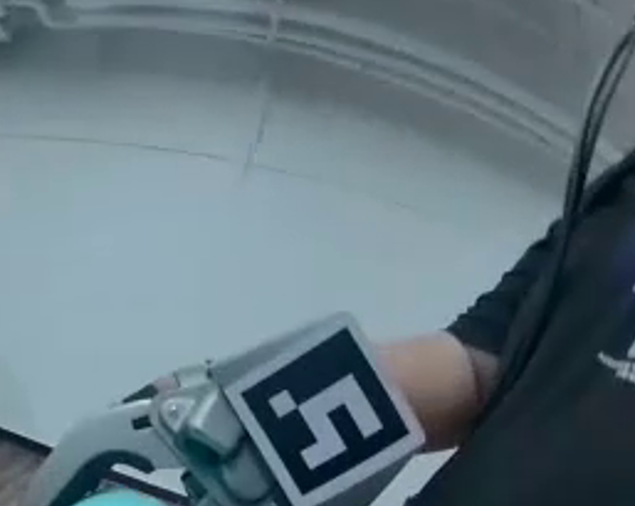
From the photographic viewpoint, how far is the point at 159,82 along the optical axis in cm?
266.6

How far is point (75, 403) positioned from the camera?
2.080 meters

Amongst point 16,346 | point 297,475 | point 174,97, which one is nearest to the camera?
point 297,475

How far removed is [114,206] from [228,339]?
48.38 inches

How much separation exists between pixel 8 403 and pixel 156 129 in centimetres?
235.4

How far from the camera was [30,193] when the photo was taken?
2.293 m

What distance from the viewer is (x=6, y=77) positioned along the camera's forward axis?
2.437m

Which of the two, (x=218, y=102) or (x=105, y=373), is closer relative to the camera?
(x=105, y=373)

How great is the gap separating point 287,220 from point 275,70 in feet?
3.735

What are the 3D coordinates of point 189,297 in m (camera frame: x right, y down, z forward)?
(-0.826, 0.270, 2.412)

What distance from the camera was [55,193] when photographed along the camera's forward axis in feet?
7.659

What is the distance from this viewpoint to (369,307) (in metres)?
2.686

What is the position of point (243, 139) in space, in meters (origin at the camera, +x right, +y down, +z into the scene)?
(-0.467, -0.797, 2.706)

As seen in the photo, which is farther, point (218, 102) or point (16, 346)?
point (218, 102)

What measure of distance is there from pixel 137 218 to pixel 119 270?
38.3 centimetres

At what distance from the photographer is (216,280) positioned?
247.5 centimetres

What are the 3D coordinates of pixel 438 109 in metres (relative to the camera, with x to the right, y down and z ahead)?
(0.930, -1.070, 3.094)

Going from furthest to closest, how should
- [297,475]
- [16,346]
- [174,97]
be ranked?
1. [174,97]
2. [16,346]
3. [297,475]

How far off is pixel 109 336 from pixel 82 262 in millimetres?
573

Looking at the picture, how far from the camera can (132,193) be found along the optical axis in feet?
8.070

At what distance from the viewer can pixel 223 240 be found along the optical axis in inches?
99.85

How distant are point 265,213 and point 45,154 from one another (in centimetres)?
167.9
